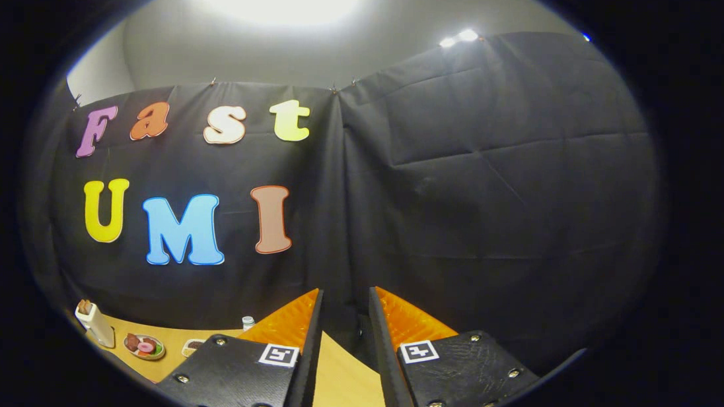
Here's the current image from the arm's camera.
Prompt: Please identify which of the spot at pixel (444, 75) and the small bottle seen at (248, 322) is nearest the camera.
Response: In the comparison between the spot at pixel (444, 75) and the small bottle seen at (248, 322), the closer to the camera is the small bottle seen at (248, 322).

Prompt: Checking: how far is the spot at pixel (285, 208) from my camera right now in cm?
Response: In camera coordinates, the spot at pixel (285, 208) has a depth of 89.7 cm.

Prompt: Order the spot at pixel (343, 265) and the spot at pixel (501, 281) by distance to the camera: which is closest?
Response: Comparing how far the spot at pixel (343, 265) and the spot at pixel (501, 281) are from the camera, the nearer is the spot at pixel (501, 281).

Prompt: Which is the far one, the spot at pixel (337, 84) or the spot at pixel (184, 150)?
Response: When the spot at pixel (337, 84) and the spot at pixel (184, 150) are compared by camera distance, the farther is the spot at pixel (337, 84).

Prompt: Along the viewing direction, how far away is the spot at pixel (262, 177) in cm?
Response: The spot at pixel (262, 177) lies at roughly 85.3 cm from the camera.

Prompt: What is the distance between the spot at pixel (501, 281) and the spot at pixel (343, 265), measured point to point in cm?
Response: distance from the spot at pixel (501, 281) to the spot at pixel (343, 265) is roughly 68.2 cm

